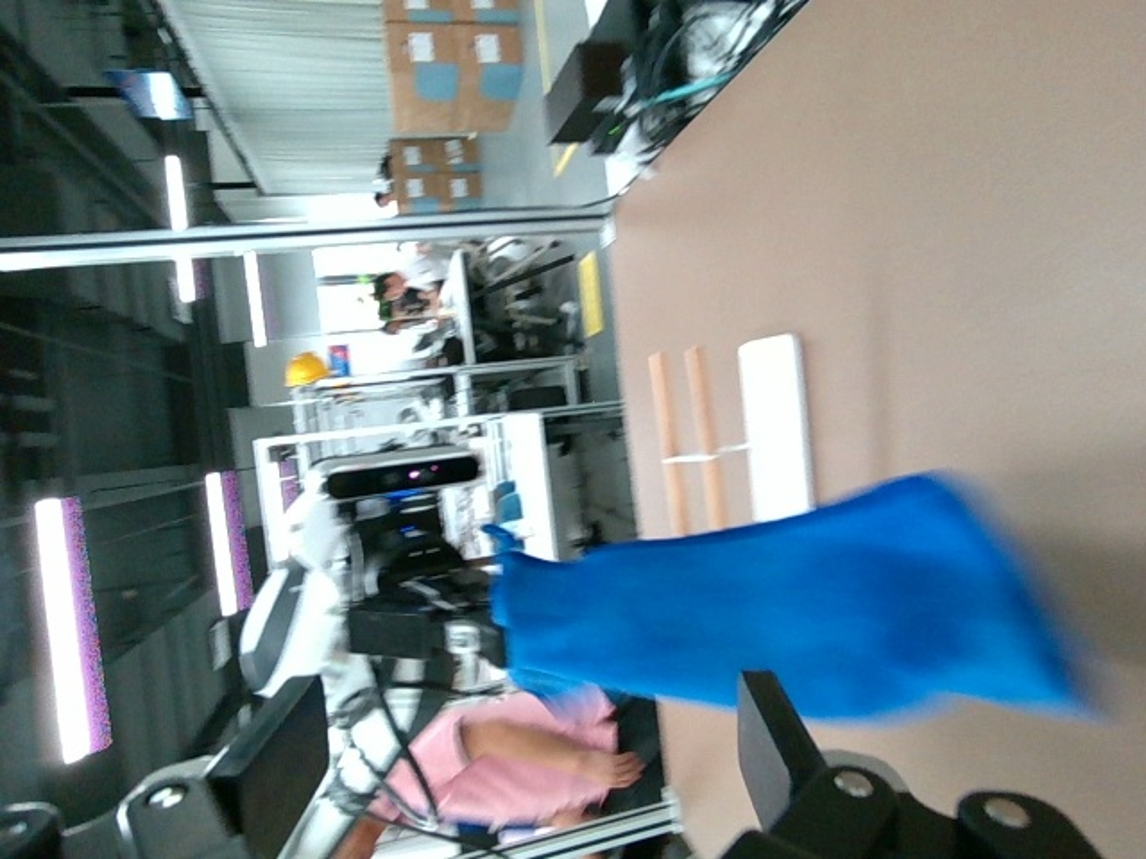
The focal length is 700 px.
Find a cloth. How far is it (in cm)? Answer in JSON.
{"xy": [881, 600], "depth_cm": 35.0}
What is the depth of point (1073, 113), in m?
0.428
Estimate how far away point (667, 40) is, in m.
0.917
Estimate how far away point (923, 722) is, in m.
0.620
